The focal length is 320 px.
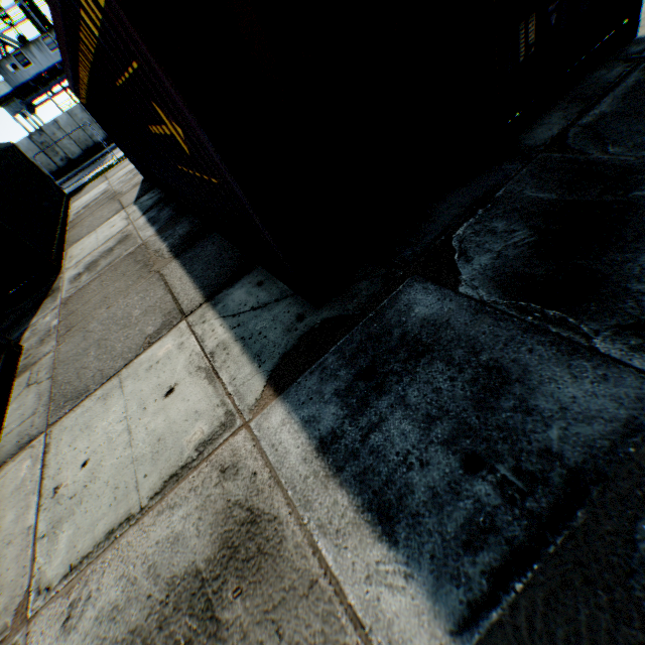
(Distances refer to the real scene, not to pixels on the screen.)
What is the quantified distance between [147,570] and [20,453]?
9.30ft

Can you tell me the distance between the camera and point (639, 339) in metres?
1.89

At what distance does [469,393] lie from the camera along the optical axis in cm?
210

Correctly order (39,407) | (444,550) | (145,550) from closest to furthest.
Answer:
1. (444,550)
2. (145,550)
3. (39,407)

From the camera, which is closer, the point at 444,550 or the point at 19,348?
the point at 444,550

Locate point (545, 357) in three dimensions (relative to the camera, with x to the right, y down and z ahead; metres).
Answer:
(1.41, 0.22, 2.04)

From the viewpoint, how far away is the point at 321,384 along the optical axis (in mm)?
2629

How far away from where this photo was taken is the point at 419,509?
5.92 ft

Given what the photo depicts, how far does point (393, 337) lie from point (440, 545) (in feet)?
4.64

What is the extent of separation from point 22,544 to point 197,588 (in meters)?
2.08

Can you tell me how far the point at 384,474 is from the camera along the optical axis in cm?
200

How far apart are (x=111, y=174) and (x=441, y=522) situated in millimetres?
20282

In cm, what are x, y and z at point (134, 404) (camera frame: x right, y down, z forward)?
(-203, 89, 349)

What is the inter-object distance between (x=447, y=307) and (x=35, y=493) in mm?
4347

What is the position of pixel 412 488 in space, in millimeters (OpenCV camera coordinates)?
(527, 969, 1886)

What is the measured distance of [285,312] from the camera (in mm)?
3414

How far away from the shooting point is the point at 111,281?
20.5ft

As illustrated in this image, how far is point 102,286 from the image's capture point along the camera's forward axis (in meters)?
6.30

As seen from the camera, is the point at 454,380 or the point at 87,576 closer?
the point at 454,380

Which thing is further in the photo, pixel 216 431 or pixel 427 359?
pixel 216 431

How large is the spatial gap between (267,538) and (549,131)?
15.4ft

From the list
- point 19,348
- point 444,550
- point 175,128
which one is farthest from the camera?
point 19,348

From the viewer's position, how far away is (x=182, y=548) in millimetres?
2232
